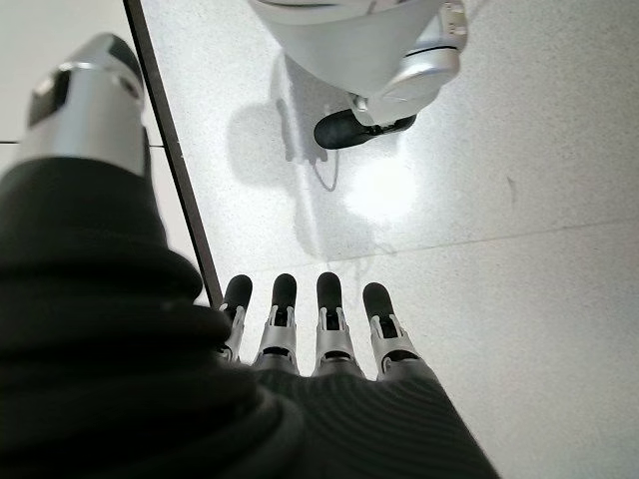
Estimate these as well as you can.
**Could you work out the distance between the point at <379, 263> and the point at <577, 359>? I need it in mm. Roughly is fine.**
393 millimeters.

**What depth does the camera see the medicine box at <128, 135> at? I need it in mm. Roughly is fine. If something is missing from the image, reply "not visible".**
not visible

**Measure the straight-line distance from the speckled floor at <520, 180> to the point at <461, 161>. I need it in mm. Roughly is fine. If something is missing from the image, reply "not visible".**
99 millimeters.

**depth of the point at <523, 421>
I need it in mm. Roughly is fine.**
637 millimeters.

